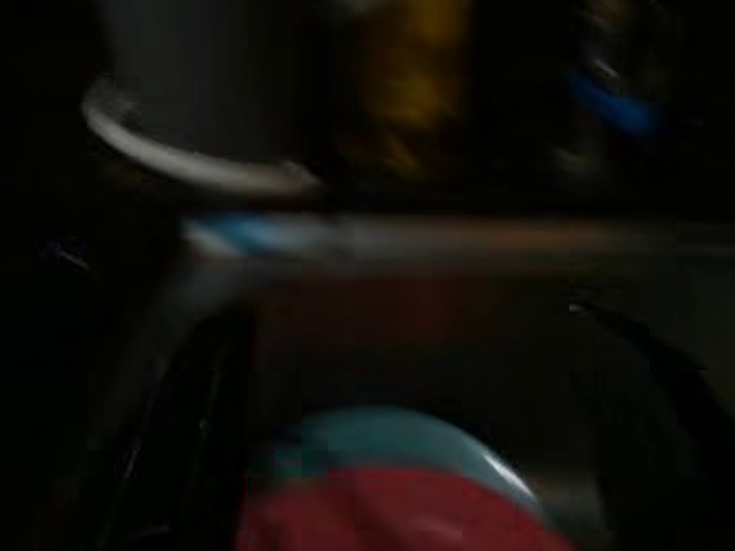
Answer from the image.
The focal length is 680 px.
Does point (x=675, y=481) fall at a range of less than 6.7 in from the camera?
Yes
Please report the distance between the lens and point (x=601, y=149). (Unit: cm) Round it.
I'd say 41 cm.
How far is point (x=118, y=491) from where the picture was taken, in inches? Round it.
Point (x=118, y=491) sits about 3 in away.
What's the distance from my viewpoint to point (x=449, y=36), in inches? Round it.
That's 16 in.
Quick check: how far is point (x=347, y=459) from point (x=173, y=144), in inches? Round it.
I'd say 8 in.
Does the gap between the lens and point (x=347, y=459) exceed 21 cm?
Yes
